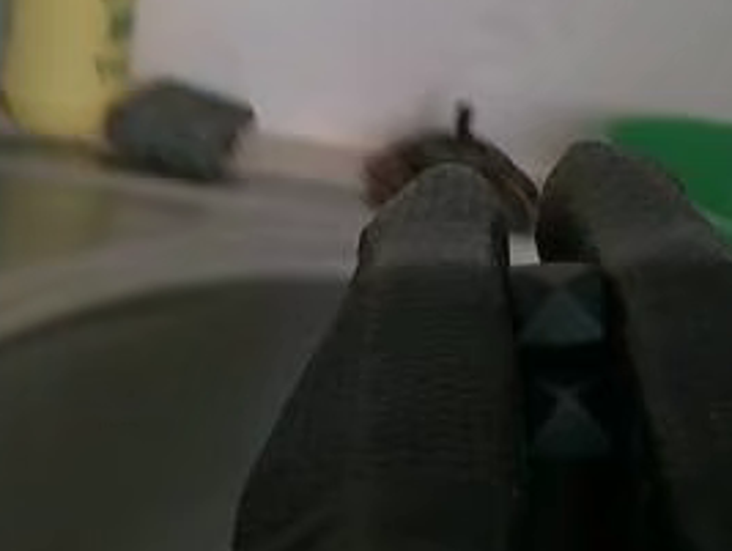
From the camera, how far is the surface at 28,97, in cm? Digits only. 45.3
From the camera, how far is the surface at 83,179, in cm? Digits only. 44.3
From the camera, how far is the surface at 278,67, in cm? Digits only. 49.5
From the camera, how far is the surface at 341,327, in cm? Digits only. 7.2
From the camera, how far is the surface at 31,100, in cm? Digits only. 45.3
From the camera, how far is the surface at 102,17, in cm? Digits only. 44.2
